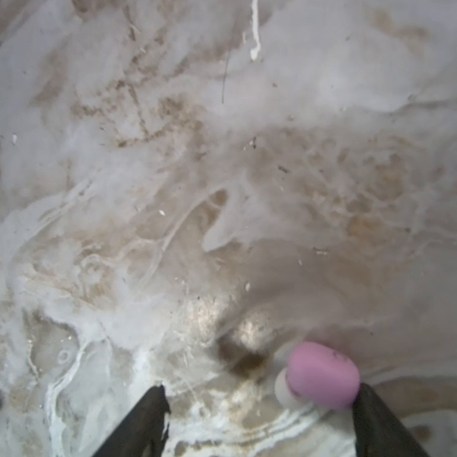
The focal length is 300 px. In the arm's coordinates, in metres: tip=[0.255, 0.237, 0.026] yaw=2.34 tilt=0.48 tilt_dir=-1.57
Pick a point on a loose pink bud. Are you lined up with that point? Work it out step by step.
Loose pink bud: at (321, 373)
Going straight down, the gripper lands at: (267, 379)
Error right in the image: about 0.019 m
Error up in the image: about 0.011 m
Image right, in the arm's axes = (cos(yaw), sin(yaw)) = (cos(2.34), sin(2.34)) = (-0.696, 0.718)
Image up, in the arm's axes = (-sin(yaw), cos(yaw)) = (-0.718, -0.696)
Move = error right * image right + error up * image up = 0.019 * (-0.696, 0.718) + 0.011 * (-0.718, -0.696) = (-0.021, 0.006) m
New position = tip + move = (0.255, 0.237) + (-0.021, 0.006) = (0.234, 0.243) m
Length of the move = sqrt((-0.021)^2 + 0.006^2) = 0.022 m
Lined up (within 0.02 m)? 0.022 >= 0.02, so no
